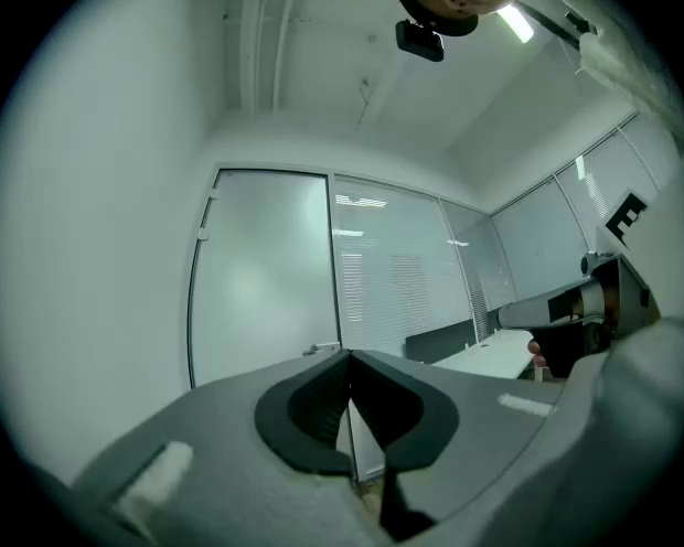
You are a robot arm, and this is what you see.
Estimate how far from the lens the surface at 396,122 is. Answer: 71.3 inches
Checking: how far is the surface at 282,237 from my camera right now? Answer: 39.6 inches
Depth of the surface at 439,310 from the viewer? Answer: 47.2 inches
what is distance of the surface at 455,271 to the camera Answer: 53.9 inches
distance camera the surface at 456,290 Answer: 51.5 inches
